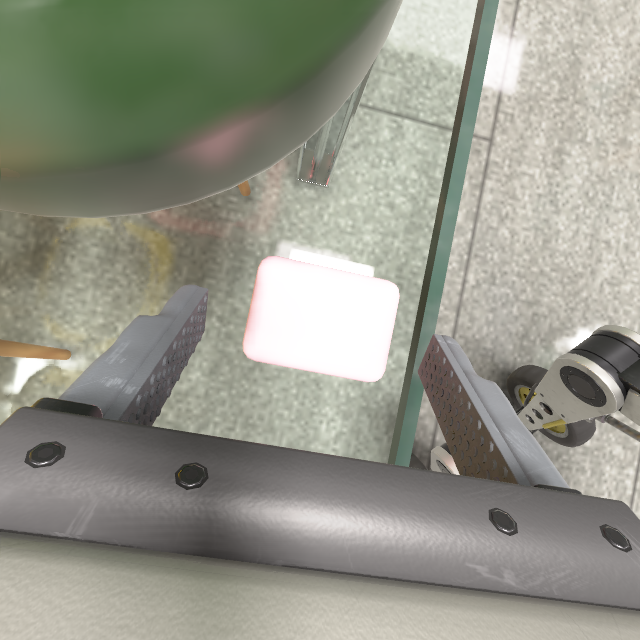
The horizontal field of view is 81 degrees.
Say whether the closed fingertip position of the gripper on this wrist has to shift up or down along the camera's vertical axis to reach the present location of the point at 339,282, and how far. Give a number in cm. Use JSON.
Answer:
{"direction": "up", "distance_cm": 2.1}

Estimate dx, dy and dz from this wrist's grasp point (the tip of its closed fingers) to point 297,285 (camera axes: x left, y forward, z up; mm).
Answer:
(9, 8, 20)

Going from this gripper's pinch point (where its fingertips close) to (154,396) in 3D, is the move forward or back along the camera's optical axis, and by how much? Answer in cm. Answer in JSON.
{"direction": "back", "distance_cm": 5.5}

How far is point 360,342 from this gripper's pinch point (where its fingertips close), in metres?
0.02

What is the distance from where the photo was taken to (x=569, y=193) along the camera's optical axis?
101.7cm

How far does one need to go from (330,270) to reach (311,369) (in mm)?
45

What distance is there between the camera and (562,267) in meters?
1.01

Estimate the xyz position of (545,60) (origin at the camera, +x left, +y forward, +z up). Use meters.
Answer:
(-0.613, 1.010, 0.705)

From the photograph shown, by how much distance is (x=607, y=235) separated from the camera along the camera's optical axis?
40.54 inches

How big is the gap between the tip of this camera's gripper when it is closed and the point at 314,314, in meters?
0.01

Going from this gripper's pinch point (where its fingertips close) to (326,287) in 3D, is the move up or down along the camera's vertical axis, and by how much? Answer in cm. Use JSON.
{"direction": "up", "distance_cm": 1.9}

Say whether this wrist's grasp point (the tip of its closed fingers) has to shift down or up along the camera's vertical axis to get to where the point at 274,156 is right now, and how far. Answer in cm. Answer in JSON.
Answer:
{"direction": "up", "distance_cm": 6.7}

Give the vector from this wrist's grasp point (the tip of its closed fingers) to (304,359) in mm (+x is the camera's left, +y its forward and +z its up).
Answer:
(6, 9, -12)

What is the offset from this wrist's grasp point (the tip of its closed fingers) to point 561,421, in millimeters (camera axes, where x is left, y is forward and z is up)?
(-448, 537, -183)

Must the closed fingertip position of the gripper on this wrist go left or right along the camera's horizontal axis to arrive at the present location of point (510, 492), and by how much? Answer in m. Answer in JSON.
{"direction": "right", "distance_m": 0.035}

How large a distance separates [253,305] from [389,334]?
0.06 metres

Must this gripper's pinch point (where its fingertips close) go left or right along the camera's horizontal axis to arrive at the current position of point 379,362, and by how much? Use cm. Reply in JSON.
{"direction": "right", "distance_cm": 2.7}

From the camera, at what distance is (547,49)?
3.315 ft

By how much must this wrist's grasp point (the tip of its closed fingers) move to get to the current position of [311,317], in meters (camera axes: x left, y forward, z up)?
(0.003, 0.008, 0.006)

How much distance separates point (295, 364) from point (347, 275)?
45 mm
